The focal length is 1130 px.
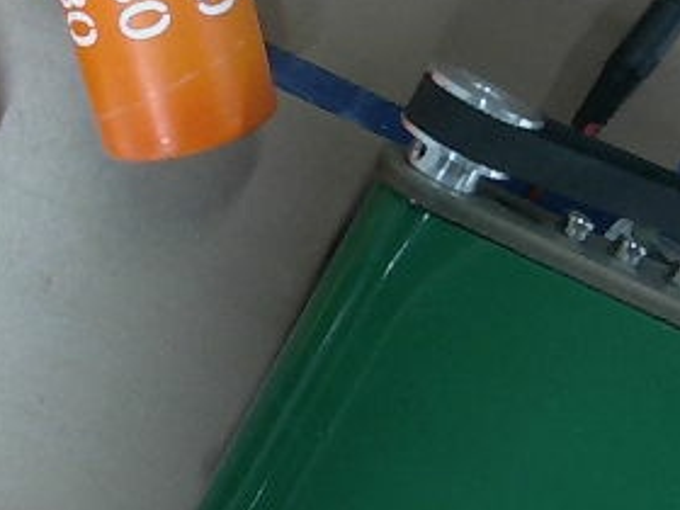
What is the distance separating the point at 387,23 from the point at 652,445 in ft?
0.405

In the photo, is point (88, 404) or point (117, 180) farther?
point (88, 404)

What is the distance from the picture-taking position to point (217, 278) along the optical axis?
0.325 metres

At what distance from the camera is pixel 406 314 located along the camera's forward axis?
0.253 meters

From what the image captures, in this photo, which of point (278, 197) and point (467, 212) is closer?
point (467, 212)

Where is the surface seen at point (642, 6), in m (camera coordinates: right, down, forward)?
(0.080, -0.066, 0.304)

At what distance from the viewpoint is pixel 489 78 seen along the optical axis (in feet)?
1.011

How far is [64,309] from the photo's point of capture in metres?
0.326

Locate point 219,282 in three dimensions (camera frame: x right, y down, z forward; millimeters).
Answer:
(-35, 8, 326)

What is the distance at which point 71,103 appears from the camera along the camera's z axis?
0.989 ft

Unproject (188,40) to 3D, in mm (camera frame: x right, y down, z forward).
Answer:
(-34, -49, 251)

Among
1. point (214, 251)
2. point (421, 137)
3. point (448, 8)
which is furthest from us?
point (214, 251)

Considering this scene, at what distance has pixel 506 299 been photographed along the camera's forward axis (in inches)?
10.03

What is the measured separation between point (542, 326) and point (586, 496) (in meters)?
0.047

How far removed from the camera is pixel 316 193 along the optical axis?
1.041ft

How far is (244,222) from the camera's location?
319mm

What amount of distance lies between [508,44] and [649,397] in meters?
0.099

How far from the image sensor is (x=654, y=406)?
27.0 cm

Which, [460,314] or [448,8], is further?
[448,8]

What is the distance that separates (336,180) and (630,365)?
9.5 centimetres

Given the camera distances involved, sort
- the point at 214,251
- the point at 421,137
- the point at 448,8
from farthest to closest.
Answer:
the point at 214,251, the point at 448,8, the point at 421,137

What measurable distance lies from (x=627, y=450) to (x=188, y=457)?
0.447 ft

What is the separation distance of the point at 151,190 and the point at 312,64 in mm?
58
